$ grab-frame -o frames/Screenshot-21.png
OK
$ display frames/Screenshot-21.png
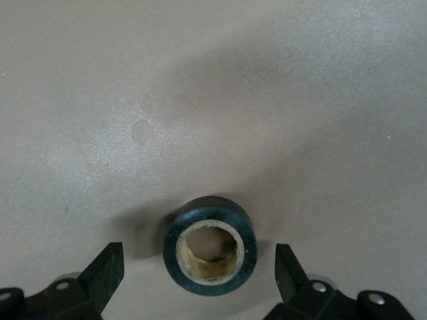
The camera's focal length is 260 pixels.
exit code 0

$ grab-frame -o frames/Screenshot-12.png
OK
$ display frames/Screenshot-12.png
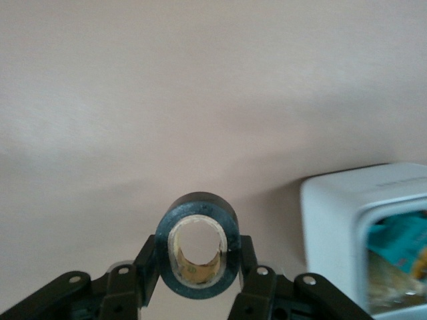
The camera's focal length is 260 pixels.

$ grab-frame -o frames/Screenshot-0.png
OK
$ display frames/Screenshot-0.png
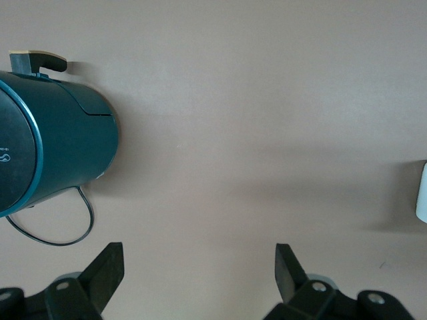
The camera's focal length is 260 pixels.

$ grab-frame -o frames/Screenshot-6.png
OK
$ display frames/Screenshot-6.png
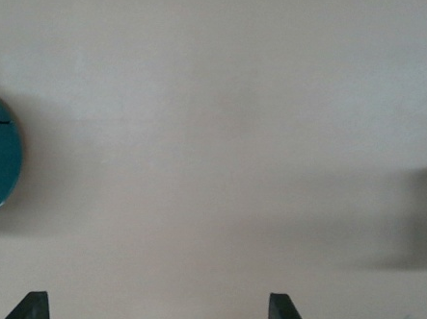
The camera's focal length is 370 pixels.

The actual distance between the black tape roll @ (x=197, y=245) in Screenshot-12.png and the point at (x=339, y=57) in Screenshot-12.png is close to 10.8 in.
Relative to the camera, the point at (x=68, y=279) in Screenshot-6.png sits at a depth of 24.5 in.
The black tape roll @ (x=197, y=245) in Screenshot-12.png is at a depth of 12.5 in.
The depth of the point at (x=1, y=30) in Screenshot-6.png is 23.2 in.
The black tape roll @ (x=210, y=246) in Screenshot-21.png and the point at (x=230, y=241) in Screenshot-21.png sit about 0.5 in from each other.
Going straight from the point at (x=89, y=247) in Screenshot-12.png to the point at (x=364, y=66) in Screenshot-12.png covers 15.1 in.
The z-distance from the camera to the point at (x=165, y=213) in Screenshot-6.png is 24.3 in.
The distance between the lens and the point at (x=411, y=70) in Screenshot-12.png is 11.7 in.
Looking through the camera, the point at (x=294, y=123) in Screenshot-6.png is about 24.1 in away.
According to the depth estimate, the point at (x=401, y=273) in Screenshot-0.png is 24.6 in from the camera.
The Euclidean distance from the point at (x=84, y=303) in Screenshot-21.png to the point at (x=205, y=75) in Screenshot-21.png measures 4.5 in.
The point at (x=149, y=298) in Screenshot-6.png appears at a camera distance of 24.7 in.
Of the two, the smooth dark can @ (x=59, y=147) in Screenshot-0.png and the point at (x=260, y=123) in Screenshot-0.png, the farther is the point at (x=260, y=123) in Screenshot-0.png.
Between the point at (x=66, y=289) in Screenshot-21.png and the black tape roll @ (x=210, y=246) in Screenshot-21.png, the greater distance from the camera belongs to the black tape roll @ (x=210, y=246) in Screenshot-21.png.
